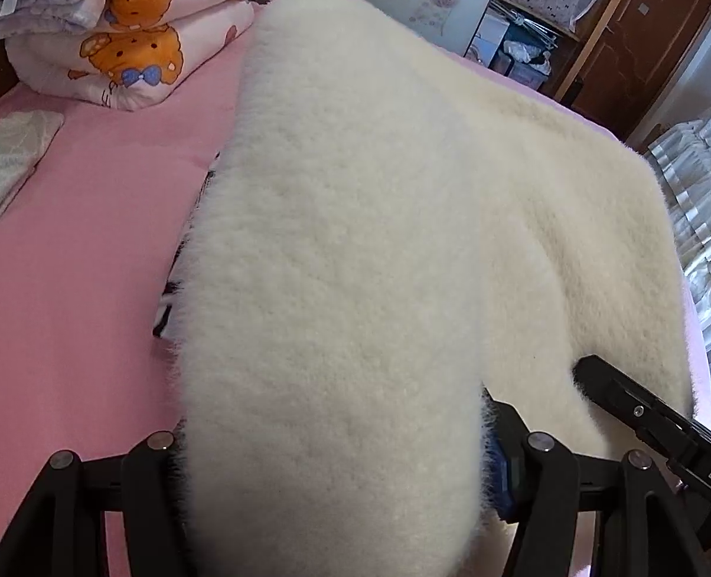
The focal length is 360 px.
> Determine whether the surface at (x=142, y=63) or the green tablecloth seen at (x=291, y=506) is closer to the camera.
No green tablecloth in view, so I can't say.
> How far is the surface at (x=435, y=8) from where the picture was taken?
I'd estimate 1496 millimetres.
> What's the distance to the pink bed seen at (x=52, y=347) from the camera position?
Looks like 374 millimetres.
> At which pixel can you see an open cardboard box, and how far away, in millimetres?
There isn't an open cardboard box in this view.
